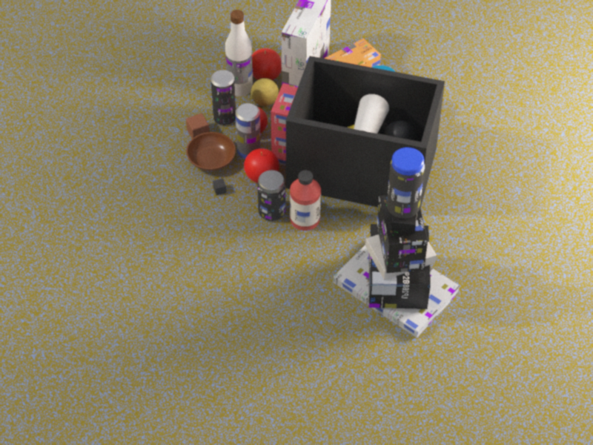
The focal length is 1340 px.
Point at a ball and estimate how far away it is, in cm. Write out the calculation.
Pixel: (264, 92)
Edges: (264, 78), (264, 105)
Size in the image = 105 - 78 = 27 px
Real size ≈ 6.1 cm
Distance from the camera = focal length · real size / size in the image = 1340 · 6.1 / 27 = 302.7 cm
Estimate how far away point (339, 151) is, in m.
2.829
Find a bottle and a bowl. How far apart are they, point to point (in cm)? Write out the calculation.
Bottle: pixel (305, 202), depth ≈ 282.0 cm
Bowl: pixel (210, 151), depth ≈ 303.2 cm
Difference in the image plane ≈ 24.2 cm
Depth difference = 303.2 - 282.0 = 21.2 cm
Distance = √(difference in the image plane² + depth difference²) = √(24.2² + 21.2²) = 32.2 cm
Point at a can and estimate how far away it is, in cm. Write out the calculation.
Pixel: (247, 129)
Edges: (237, 131), (259, 130)
Size in the image = √((259 - 237)² + (131 - 130)²) = 22 px
Real size ≈ 5.1 cm
Distance from the camera = focal length · real size / size in the image = 1340 · 5.1 / 22 = 310.6 cm
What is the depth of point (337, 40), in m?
3.265
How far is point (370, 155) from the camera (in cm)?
281.2
